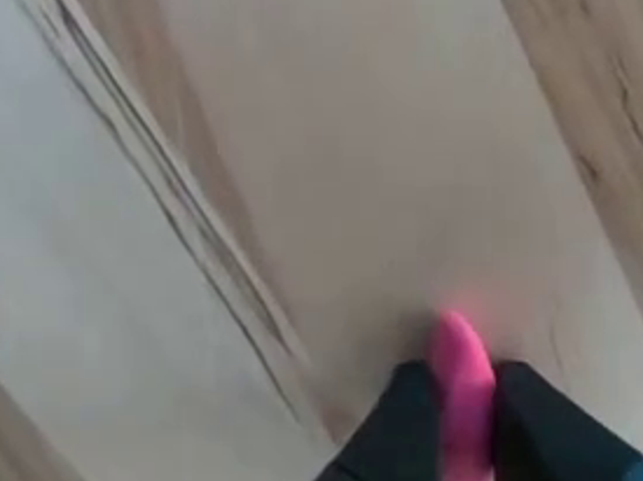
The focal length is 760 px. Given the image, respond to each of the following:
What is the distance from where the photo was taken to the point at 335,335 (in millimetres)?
103

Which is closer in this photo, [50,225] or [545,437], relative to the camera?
[545,437]

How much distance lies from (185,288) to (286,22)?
3.7cm

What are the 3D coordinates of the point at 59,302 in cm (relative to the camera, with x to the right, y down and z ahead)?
(-3.5, 0.8, 10.6)

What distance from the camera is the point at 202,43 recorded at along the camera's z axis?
0.090m

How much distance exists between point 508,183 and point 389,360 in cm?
3.0

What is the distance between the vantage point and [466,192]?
9.4 centimetres

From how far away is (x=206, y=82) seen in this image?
0.092 meters

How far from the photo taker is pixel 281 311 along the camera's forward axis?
10.3cm

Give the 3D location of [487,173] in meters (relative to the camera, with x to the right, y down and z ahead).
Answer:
(0.021, -0.008, 0.092)

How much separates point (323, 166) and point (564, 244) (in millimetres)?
32

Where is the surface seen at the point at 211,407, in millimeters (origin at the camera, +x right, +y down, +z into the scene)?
(-15, 24, 110)

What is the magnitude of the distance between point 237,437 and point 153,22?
0.059 m

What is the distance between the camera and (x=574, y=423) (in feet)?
0.266

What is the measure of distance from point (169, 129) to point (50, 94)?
0.014 meters

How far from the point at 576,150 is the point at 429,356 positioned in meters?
0.034

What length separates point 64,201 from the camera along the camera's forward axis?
0.327 ft

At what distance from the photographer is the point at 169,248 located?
101 mm

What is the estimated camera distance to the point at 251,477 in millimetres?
115

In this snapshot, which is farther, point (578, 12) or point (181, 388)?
point (181, 388)
